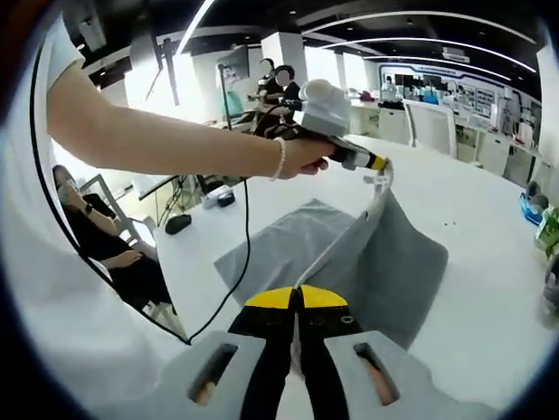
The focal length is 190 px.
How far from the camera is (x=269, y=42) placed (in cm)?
322.2

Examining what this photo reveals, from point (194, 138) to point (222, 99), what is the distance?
2.052 meters

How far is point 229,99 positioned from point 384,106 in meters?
2.216

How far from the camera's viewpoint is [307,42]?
3.802m

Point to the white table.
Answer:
[484, 203]

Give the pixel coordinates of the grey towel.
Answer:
(389,262)

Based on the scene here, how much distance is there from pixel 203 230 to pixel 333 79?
5.963 metres

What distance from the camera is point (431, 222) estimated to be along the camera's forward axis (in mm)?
379

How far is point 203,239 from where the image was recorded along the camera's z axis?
1.606 ft

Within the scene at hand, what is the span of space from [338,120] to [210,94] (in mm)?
4836

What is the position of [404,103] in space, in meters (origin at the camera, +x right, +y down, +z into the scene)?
(0.828, -0.704, 0.927)

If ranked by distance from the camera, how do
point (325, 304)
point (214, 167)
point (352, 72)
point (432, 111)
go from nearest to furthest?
point (325, 304), point (214, 167), point (432, 111), point (352, 72)

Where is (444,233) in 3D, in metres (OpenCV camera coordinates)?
(0.401, 0.063, 0.337)

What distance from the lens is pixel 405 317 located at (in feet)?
0.730

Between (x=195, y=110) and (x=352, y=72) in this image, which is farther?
(x=352, y=72)

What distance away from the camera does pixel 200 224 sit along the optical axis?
55.3 cm

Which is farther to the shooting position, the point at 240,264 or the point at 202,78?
the point at 202,78

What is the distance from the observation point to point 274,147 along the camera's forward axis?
22.3cm

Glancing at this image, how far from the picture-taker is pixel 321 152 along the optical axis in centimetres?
25.4
